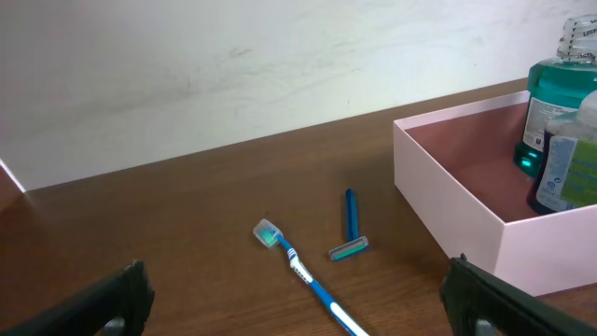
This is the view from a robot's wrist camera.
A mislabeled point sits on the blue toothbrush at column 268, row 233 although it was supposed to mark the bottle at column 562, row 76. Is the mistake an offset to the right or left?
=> Left
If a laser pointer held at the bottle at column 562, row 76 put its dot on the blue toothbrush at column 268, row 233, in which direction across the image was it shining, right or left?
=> Left
